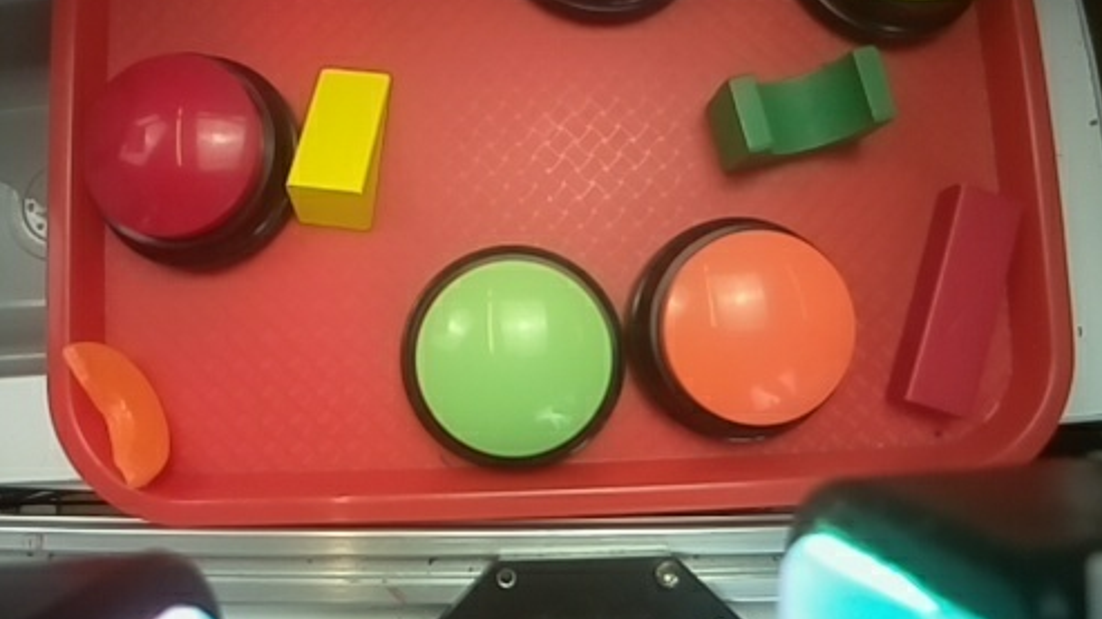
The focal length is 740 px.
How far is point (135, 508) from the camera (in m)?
0.282
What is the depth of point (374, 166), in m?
0.291
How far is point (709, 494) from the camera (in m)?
0.284
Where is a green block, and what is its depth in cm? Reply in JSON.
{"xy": [794, 106], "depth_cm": 29.1}
